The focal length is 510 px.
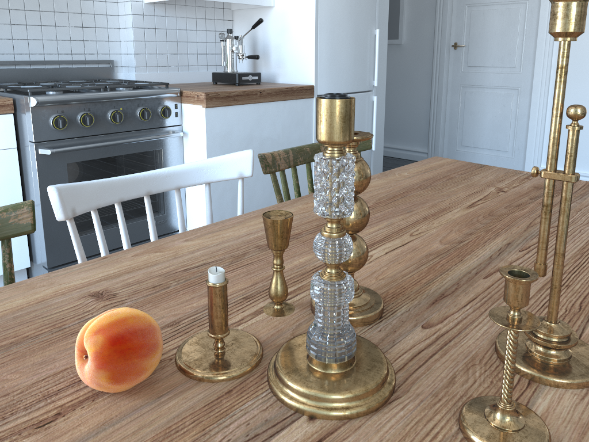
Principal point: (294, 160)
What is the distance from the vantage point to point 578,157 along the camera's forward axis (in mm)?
4089

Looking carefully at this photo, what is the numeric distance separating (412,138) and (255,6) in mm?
2545

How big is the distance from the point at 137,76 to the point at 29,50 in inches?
21.5

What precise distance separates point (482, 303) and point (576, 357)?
0.15 meters

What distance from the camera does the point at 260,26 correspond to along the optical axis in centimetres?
315

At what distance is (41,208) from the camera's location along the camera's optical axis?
207 cm

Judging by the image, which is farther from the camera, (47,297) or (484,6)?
(484,6)

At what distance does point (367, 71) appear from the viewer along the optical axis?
10.7 feet

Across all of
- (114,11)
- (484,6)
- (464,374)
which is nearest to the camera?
(464,374)

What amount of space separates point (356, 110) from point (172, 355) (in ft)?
8.98

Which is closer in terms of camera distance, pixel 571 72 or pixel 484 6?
pixel 571 72

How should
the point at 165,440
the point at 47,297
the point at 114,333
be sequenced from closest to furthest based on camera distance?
the point at 165,440, the point at 114,333, the point at 47,297

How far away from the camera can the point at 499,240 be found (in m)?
0.96

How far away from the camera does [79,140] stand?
2.15 meters

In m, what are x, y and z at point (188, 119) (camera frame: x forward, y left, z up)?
(2.48, 0.52, 0.20)

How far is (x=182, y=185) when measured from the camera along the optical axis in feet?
3.65

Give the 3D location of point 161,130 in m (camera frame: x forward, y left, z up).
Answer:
(2.43, 0.64, 0.14)

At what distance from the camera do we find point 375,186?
52.5 inches

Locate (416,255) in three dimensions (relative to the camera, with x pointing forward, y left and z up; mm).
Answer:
(889, -214, -166)

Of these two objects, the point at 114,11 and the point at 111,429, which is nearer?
the point at 111,429

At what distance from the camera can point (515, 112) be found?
4.43m

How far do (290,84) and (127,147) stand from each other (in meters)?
1.08

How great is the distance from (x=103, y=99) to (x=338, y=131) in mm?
1917
